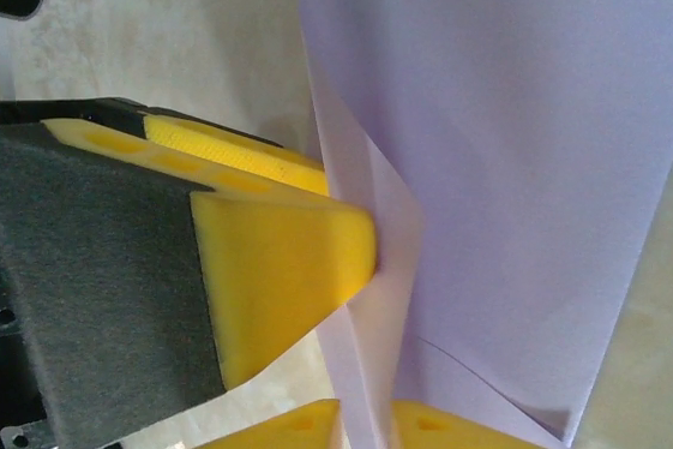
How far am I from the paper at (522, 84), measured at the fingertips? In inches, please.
About 2.9 inches
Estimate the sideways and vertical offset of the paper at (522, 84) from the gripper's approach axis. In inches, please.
Right: 1.2 inches; up: 2.4 inches
